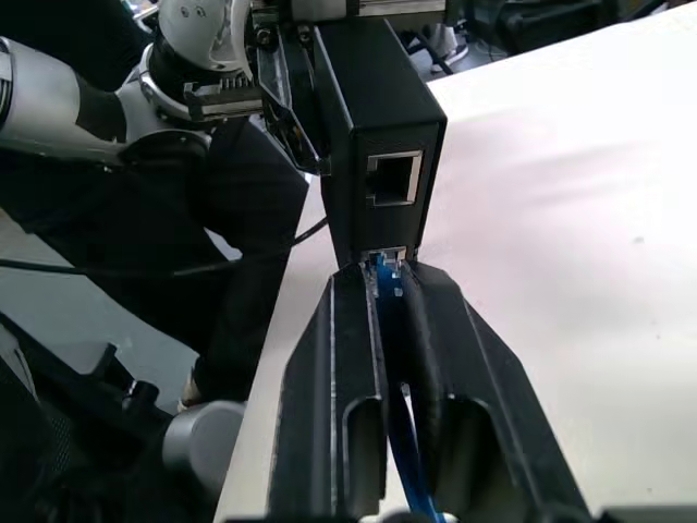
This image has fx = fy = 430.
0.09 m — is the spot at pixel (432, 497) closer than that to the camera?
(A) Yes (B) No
A
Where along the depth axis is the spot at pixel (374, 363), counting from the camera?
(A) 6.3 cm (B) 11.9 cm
A
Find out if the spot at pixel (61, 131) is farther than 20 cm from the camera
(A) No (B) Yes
B
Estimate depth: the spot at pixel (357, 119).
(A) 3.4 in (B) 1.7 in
A
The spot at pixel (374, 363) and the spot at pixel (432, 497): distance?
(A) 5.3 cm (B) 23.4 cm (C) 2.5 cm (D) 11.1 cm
C
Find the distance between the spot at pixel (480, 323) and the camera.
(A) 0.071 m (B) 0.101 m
A
